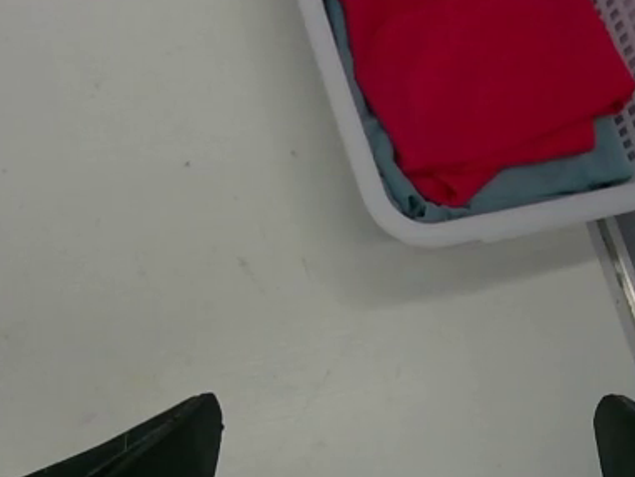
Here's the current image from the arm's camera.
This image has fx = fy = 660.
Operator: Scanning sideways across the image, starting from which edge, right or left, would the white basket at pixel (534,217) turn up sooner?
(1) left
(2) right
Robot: (2)
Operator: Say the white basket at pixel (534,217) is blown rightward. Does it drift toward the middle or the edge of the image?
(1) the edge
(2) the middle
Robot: (1)
